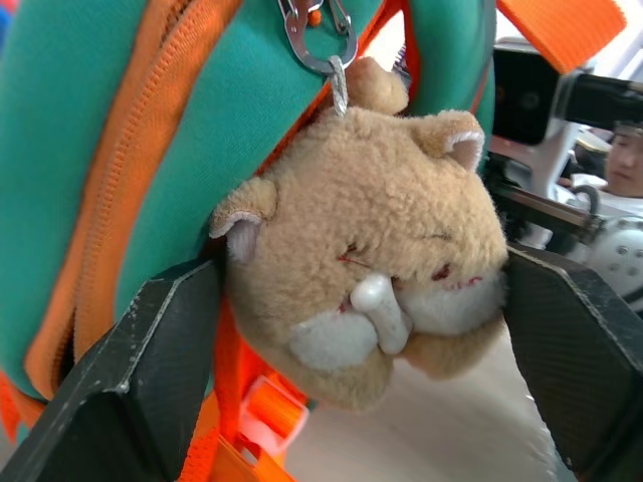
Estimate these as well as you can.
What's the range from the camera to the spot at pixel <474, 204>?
8.8 centimeters.
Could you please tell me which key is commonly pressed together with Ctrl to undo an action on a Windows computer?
The Z key
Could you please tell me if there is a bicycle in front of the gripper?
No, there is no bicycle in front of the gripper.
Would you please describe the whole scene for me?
A tan plush animal with a white bone shape at its mouth hangs from a metal clip against a green and orange bag. Dark gripper jaws are on either side of the toy. Some equipment and part of a person's face can be seen in the background on the right.
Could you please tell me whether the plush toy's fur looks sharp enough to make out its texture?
Yes, the toy's fluffy fur texture is easy to make out.
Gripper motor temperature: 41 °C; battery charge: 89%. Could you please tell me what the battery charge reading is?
The battery charge is 89%.
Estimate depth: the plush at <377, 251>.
8.7 centimeters.
